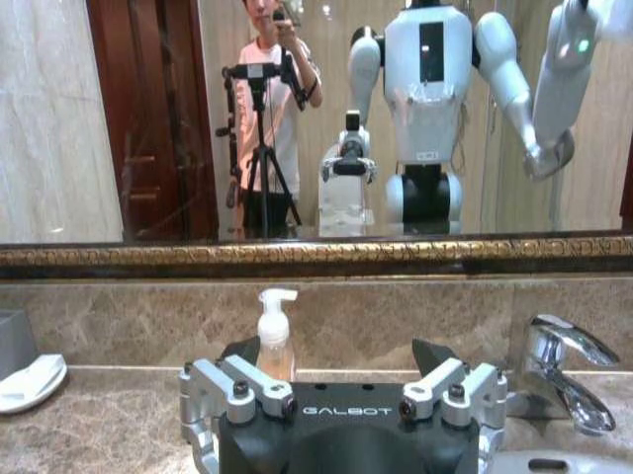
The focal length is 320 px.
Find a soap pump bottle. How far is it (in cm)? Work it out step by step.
Position in the image: (275, 360)
Endpoints: (258, 333), (288, 335)
Size in pixels = sqrt((288 - 258)**2 + (335 - 333)**2) = 30 px
Actual size ~ 3.8 cm
Depth = focal length * actual size / size in pixels = 320 * 3.8 / 30 = 40.5 cm
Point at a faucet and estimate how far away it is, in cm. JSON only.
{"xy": [544, 394], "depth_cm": 38.1}
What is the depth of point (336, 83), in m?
2.678
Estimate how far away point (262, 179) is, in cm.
149.2
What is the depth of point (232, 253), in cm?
48.7
